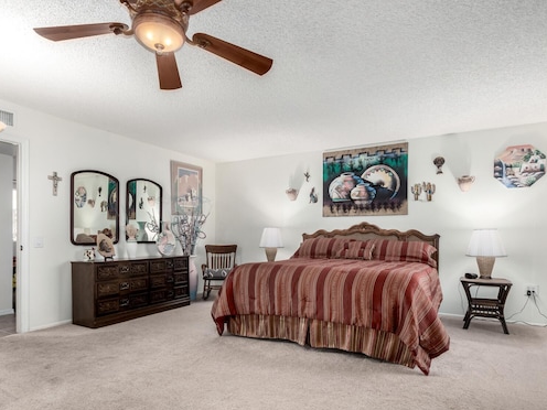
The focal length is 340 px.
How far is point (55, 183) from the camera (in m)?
4.164
